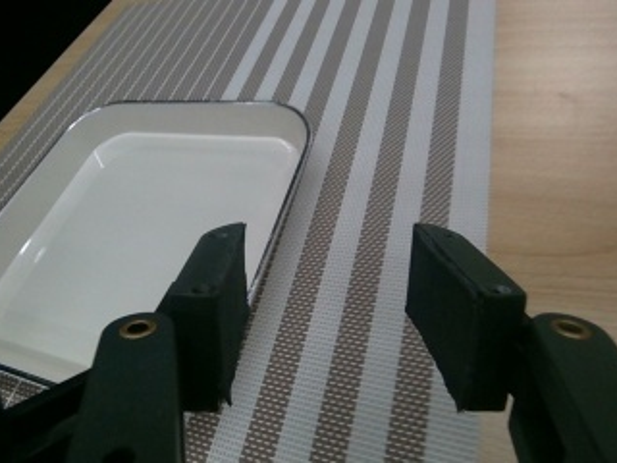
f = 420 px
Q: how far apart the tray located at (x=137, y=211) and the spot at (x=434, y=153)
A: About 0.149 m apart.
Q: what depth is the tray located at (x=137, y=211) at
A: That's 0.213 m.
Q: Tell me the distance between the spot at (x=421, y=438) and the spot at (x=413, y=132).
A: Close to 0.134 m.
Q: Measured from the camera, is the spot at (x=434, y=153) farther than the spot at (x=421, y=438)? Write 1 for yes and 0 for no.
A: 1
Q: What is the distance between the camera and the spot at (x=413, y=132)?
A: The depth is 0.202 m.
Q: Would the spot at (x=74, y=107) be farther from the viewpoint than the spot at (x=482, y=278)? Write 1 for yes and 0 for no.
A: 1
Q: Which of the two, the spot at (x=608, y=118) or the spot at (x=213, y=263), is further from the camera?
A: Probably the spot at (x=608, y=118).
